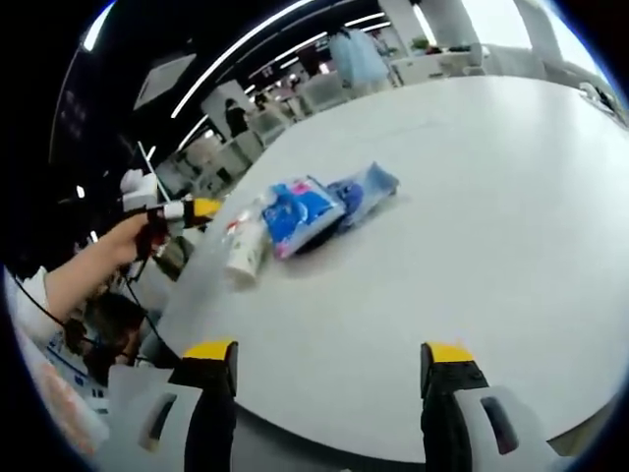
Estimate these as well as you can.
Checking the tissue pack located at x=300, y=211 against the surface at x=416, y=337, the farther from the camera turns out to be the tissue pack located at x=300, y=211.
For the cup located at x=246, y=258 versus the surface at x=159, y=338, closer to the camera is the cup located at x=246, y=258.
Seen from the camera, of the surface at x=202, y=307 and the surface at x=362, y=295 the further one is the surface at x=202, y=307.
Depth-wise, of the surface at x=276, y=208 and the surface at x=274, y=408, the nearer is the surface at x=274, y=408.
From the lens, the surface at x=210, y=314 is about 12.8 inches away.
